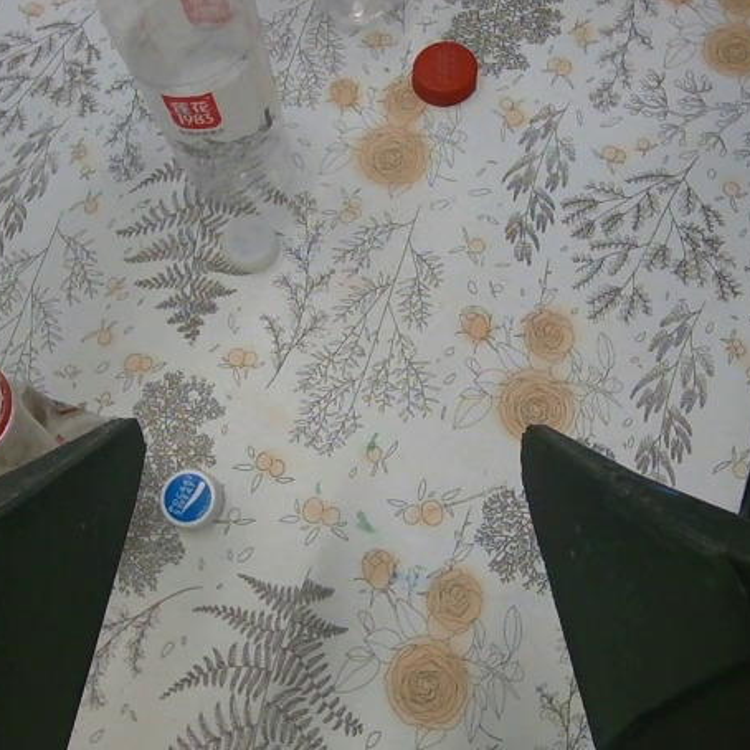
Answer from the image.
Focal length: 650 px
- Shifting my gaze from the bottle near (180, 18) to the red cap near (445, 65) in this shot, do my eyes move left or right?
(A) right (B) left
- (A) right
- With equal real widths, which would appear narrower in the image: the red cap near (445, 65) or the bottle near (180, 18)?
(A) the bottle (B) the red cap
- (B) the red cap
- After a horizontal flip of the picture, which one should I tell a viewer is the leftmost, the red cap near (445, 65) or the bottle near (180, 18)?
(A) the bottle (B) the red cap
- (B) the red cap
